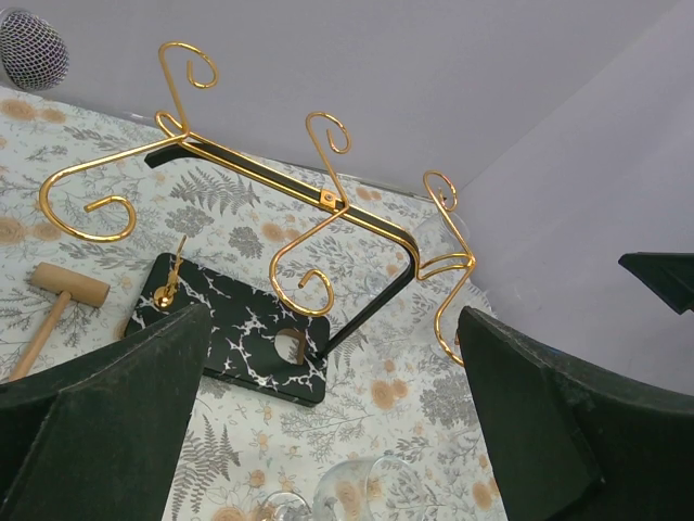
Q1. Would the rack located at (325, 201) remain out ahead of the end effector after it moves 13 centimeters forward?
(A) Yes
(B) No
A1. (A) Yes

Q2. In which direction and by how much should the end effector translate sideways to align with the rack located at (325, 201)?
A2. 1.1 centimeters left

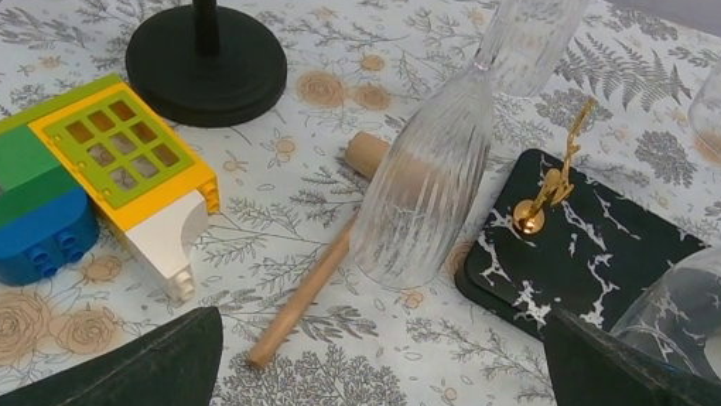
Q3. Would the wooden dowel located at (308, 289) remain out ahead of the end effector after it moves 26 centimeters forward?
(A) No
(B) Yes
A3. (A) No

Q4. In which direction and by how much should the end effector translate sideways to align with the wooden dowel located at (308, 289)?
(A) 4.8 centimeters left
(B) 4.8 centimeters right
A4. (A) 4.8 centimeters left

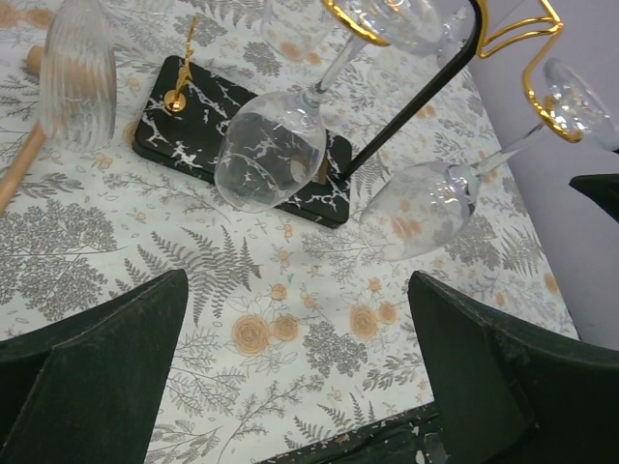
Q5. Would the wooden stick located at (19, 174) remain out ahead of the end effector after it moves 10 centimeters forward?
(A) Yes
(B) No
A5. (A) Yes

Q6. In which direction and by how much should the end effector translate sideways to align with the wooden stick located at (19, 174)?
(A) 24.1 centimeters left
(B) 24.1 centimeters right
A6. (A) 24.1 centimeters left

